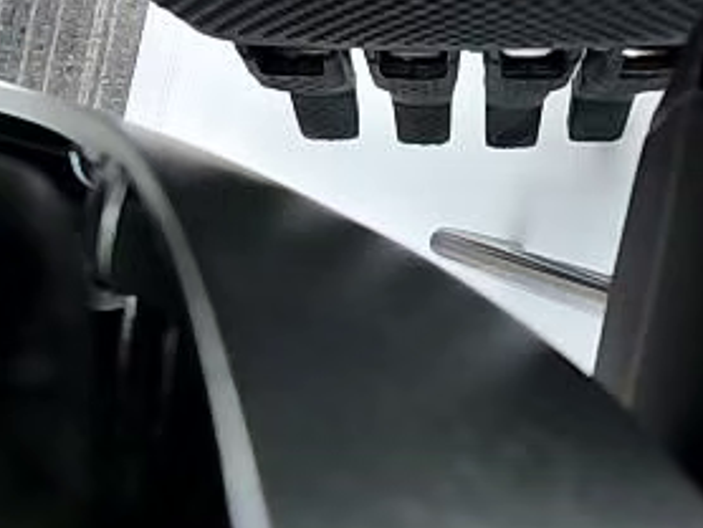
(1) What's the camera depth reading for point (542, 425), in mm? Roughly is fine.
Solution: about 57 mm
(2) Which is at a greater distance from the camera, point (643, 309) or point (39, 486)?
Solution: point (39, 486)
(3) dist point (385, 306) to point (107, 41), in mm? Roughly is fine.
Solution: about 617 mm
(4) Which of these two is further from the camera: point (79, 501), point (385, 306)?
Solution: point (79, 501)
